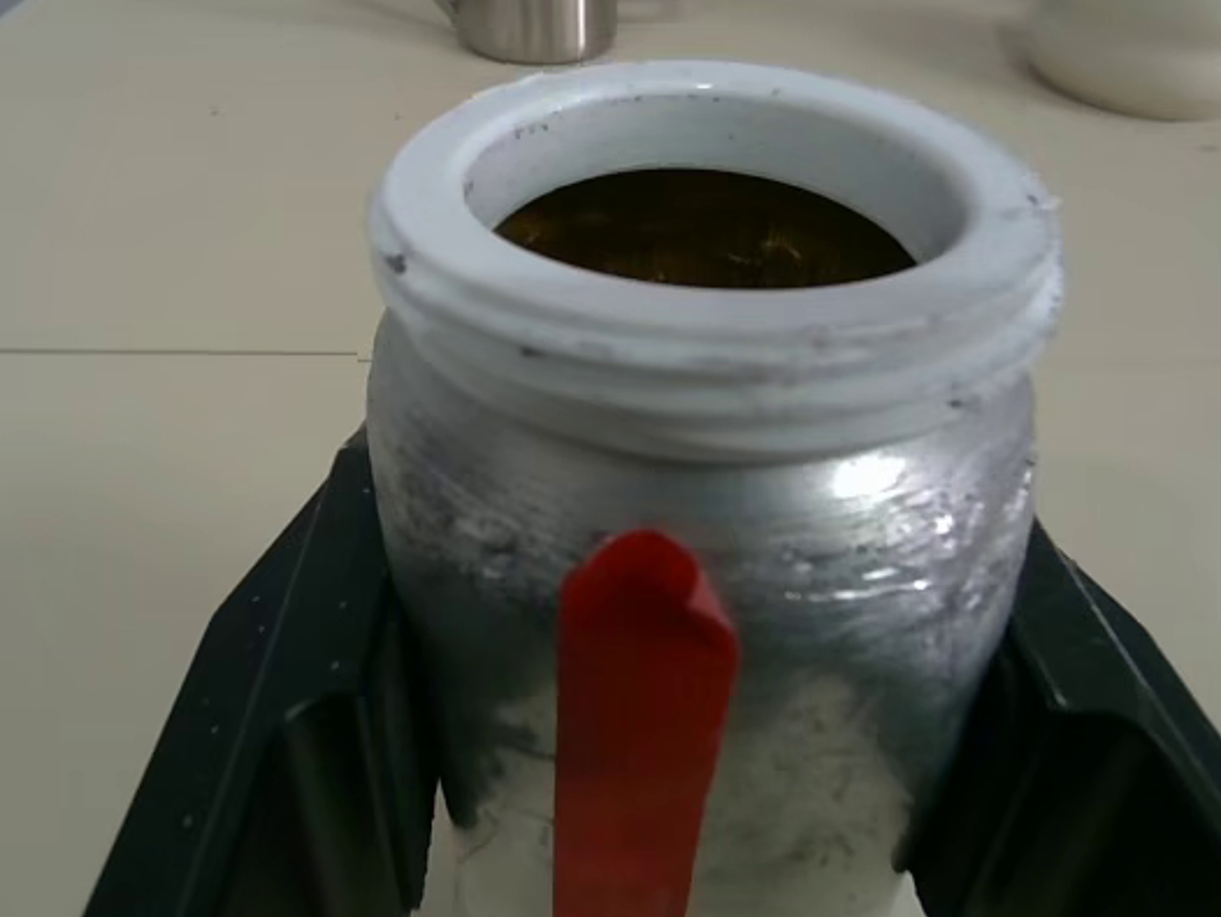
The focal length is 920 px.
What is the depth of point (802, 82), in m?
0.07
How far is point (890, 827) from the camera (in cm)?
6.5
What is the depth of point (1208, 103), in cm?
40.0
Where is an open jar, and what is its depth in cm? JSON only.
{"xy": [704, 500], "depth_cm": 5.3}
